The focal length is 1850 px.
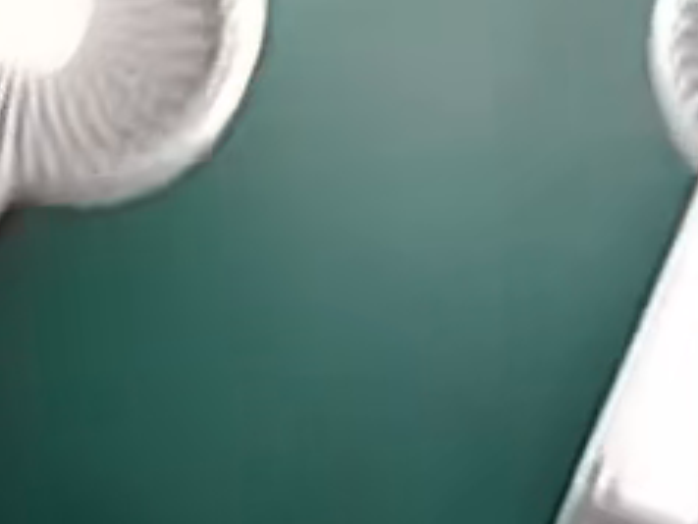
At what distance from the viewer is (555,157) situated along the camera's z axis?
0.469 m

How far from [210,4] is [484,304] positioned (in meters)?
0.102

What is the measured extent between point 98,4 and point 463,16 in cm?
9.2

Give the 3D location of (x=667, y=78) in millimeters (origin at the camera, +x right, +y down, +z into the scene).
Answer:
(76, -44, 441)

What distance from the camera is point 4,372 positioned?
0.444 metres

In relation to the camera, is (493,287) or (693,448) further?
(493,287)

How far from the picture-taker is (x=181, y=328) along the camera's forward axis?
1.487 ft

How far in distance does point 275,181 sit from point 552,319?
0.262 feet

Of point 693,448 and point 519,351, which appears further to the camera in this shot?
point 519,351

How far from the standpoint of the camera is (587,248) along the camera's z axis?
47.3 cm

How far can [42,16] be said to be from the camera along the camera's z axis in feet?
1.390

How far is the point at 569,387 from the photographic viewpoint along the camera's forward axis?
0.476 m

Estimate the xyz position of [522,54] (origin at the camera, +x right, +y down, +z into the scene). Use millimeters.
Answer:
(44, -52, 464)

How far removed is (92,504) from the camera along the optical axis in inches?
17.17

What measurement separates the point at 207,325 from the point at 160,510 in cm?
4.6

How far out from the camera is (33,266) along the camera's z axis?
0.451 m

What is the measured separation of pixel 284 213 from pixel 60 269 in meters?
0.056

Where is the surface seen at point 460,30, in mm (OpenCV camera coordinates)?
(28, -58, 461)

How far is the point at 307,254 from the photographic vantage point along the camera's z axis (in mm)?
462

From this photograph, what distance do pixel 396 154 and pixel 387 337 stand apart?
0.046 metres
